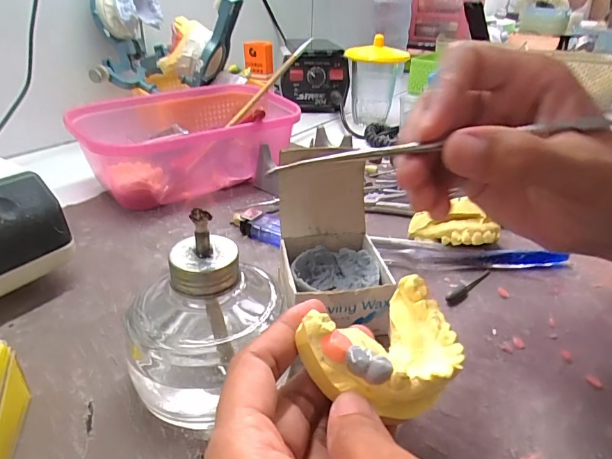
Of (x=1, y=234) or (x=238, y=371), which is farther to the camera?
(x=1, y=234)

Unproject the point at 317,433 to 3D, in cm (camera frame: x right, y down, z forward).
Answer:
(0.4, 7.9, 16.2)

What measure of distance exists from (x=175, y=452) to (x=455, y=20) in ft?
4.22

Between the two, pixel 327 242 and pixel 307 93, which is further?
pixel 307 93

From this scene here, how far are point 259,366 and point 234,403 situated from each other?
0.059 feet

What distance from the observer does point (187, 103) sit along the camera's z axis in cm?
43.2

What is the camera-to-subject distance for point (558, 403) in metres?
0.20

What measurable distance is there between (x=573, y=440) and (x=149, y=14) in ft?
1.77

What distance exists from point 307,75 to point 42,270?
484 mm

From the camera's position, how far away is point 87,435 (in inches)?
6.88

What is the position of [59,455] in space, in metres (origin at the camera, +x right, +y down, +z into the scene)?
(-0.098, 0.090, 0.167)

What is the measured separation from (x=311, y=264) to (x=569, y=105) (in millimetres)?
153

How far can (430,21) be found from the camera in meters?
1.09

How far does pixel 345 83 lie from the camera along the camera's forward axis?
604 millimetres

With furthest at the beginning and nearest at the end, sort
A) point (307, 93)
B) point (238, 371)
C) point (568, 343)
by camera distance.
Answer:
point (307, 93) > point (568, 343) > point (238, 371)

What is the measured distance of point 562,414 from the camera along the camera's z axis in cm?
19.2

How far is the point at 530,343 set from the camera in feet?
0.76

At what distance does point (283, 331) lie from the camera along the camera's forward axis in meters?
0.16

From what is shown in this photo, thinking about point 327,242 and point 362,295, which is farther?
point 327,242

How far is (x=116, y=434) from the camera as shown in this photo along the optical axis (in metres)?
0.18

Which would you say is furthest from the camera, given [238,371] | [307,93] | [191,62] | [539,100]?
[307,93]

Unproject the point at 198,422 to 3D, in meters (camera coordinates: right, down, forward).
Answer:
(-0.046, 0.082, 0.178)
